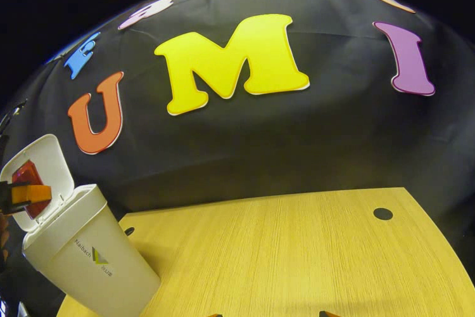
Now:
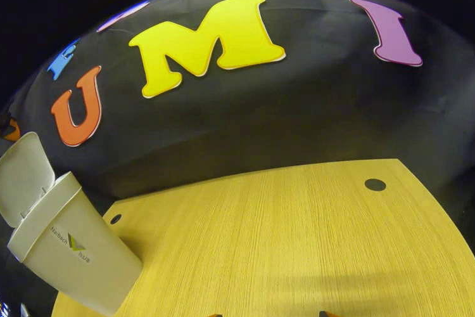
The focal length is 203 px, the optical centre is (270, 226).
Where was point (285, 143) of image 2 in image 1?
[301, 170]
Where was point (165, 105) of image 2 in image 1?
[188, 123]
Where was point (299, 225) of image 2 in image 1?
[315, 250]
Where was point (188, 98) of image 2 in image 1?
[212, 119]
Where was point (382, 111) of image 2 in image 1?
[393, 142]
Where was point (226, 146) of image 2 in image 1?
[246, 169]
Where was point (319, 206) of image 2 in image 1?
[332, 232]
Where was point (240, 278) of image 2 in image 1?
[260, 298]
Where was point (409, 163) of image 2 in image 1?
[415, 192]
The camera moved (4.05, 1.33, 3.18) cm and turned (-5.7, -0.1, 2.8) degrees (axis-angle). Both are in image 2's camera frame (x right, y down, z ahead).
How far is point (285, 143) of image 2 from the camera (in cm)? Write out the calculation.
In image 1: (301, 170)
Lens distortion: too large to triangulate
Depth ≈ 50.1 cm
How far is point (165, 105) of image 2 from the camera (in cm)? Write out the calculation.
In image 1: (188, 123)
Lens distortion: too large to triangulate
Depth ≈ 37.9 cm
